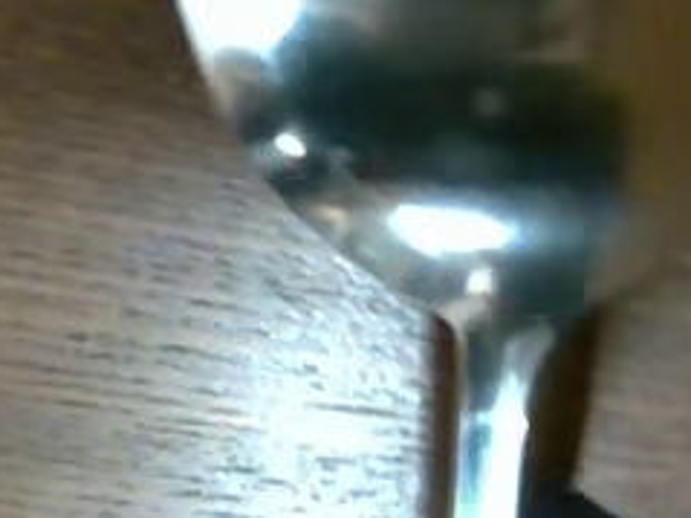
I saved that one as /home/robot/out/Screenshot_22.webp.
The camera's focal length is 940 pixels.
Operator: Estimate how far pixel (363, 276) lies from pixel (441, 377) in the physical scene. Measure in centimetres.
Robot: The actual distance between pixel (441, 377) and pixel (363, 276) is close to 1.4 cm.
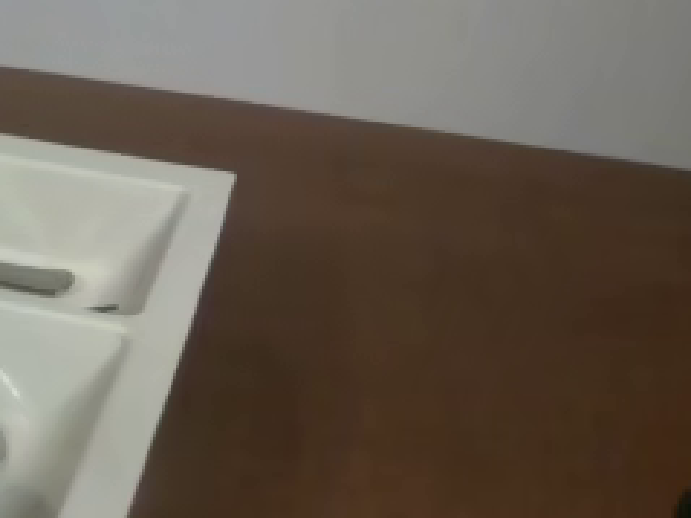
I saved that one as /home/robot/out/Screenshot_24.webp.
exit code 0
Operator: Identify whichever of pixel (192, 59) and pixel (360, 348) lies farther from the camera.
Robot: Between pixel (192, 59) and pixel (360, 348), the object deeper in the scene is pixel (192, 59).
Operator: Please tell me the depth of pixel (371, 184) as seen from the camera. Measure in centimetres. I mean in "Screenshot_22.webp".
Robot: In camera coordinates, pixel (371, 184) has a depth of 7.0 cm.
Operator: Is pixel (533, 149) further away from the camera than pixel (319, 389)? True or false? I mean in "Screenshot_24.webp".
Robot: true
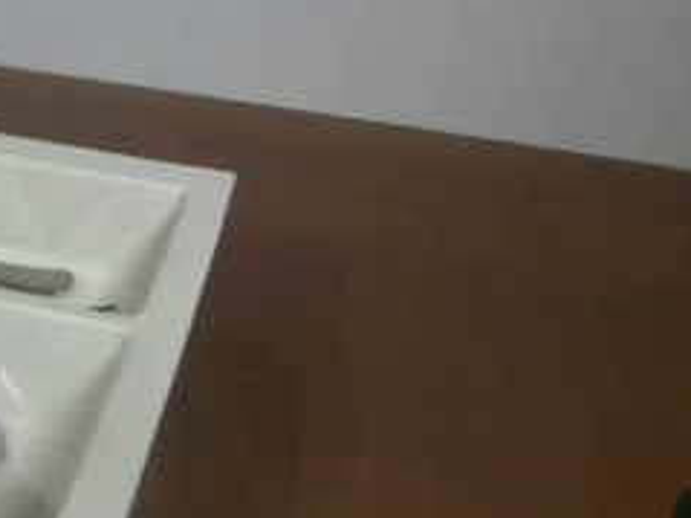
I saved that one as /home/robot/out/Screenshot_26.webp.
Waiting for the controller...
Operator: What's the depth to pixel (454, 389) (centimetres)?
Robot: Pixel (454, 389) is at a depth of 40.6 cm.
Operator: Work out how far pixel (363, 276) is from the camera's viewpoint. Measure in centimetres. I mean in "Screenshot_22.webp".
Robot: The estimated depth of pixel (363, 276) from the camera is 8.3 cm.
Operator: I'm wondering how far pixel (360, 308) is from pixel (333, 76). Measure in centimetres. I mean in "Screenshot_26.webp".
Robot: The vector from pixel (333, 76) to pixel (360, 308) has a length of 22.8 cm.
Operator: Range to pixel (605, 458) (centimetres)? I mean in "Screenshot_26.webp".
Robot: Seen from the camera, pixel (605, 458) lies at a depth of 38.8 cm.
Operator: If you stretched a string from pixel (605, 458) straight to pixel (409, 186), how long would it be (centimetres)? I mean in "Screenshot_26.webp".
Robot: The straight-line distance between pixel (605, 458) and pixel (409, 186) is 21.9 cm.
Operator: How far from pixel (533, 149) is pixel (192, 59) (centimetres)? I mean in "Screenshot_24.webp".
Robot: The Euclidean distance from pixel (192, 59) to pixel (533, 149) measures 23.3 cm.
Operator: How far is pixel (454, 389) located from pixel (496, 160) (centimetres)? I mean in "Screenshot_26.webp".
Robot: In the real scene, pixel (454, 389) and pixel (496, 160) are separated by 24.0 cm, point to point.
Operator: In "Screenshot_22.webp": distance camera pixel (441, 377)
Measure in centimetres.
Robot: Along the camera's viewing axis, pixel (441, 377) is 9.0 cm out.
